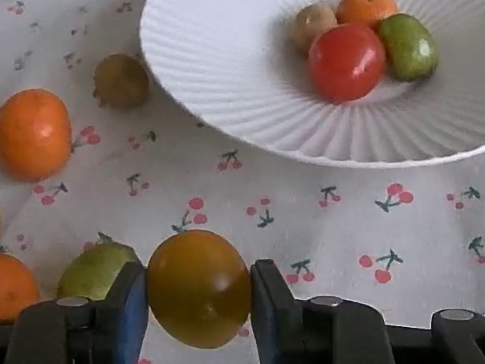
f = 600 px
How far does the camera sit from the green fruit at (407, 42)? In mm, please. 276 millimeters
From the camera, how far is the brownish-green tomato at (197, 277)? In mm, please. 130 millimeters
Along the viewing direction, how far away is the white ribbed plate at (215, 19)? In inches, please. 12.5 inches
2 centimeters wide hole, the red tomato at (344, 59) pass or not no
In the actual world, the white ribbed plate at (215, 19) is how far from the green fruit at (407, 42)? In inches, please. 4.0 inches
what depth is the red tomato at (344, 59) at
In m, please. 0.271 meters
